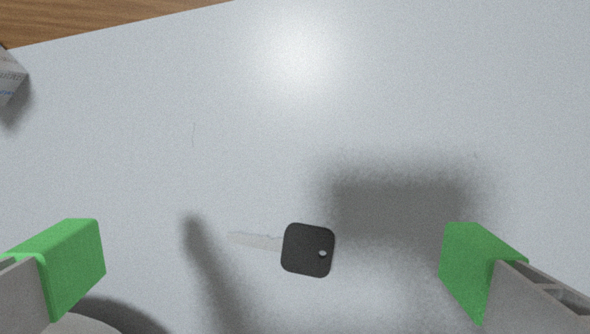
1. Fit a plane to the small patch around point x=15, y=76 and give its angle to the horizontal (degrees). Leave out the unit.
90
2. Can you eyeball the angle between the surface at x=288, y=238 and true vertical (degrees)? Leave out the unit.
90
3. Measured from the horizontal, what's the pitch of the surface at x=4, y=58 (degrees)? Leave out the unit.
90
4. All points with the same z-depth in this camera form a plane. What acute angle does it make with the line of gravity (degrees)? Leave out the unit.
78
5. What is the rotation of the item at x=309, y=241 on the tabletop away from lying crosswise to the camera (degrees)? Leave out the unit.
8
